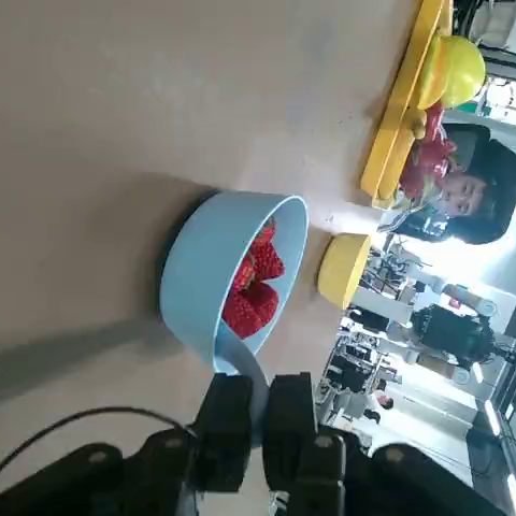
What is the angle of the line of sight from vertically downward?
69 deg
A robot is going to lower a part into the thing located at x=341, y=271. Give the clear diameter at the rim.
10.9 centimetres
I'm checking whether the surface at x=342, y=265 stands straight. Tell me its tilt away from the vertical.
15 deg
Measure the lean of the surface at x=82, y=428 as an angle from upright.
90 deg
